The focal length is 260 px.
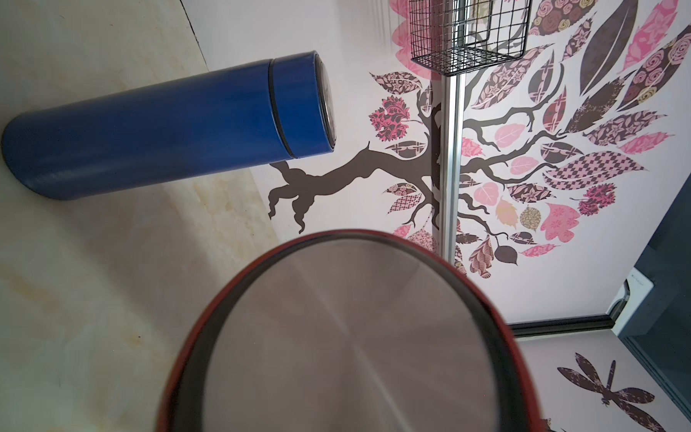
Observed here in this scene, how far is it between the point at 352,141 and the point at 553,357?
87.9 centimetres

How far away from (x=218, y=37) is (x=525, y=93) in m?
0.556

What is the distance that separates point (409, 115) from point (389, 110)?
0.041 metres

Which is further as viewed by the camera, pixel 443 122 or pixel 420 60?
pixel 443 122

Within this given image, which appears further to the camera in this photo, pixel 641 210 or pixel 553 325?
pixel 553 325

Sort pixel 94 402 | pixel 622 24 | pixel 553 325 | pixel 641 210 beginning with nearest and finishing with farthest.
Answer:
pixel 94 402
pixel 622 24
pixel 641 210
pixel 553 325

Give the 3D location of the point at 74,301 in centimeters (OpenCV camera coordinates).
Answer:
(-21.0, 6.2, 20.3)

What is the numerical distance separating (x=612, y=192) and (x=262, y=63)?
0.791m

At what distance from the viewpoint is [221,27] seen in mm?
413

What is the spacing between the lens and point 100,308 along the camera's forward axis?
0.221 m

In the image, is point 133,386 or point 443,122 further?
point 443,122

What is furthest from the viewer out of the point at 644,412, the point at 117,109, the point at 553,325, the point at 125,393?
the point at 553,325

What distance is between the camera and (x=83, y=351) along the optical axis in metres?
0.207

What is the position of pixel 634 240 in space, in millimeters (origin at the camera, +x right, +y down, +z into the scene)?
(741, 58, 665)

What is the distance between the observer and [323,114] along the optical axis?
15.6 cm

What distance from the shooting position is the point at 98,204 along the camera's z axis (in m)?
0.227

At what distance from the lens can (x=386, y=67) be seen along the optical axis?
1.487 ft

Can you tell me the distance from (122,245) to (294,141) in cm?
20.9

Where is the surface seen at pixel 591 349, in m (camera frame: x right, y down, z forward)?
(0.749, 0.380, 0.807)

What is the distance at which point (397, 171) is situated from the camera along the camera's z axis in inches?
22.58

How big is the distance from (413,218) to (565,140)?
13.45 inches

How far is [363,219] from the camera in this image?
649 mm

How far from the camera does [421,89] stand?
1.556 ft
